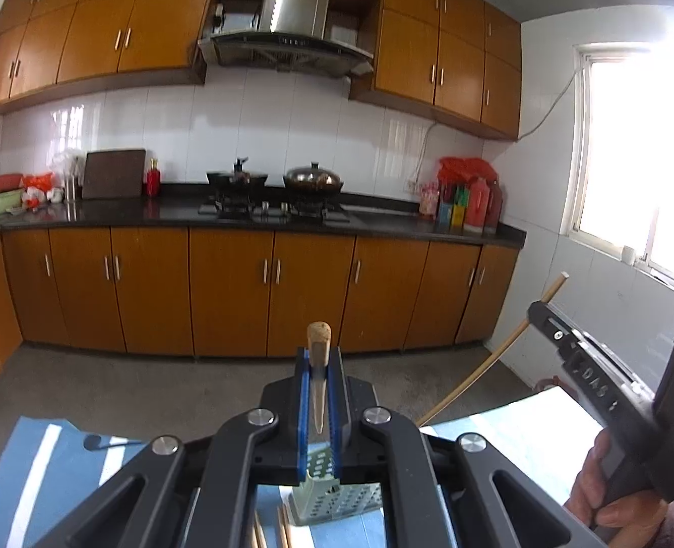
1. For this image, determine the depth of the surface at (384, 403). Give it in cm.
140
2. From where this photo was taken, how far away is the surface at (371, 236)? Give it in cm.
144
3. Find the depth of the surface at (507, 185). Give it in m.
1.85
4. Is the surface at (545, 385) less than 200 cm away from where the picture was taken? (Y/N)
Y
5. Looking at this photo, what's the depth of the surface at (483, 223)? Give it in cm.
184
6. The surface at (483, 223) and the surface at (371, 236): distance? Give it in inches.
36
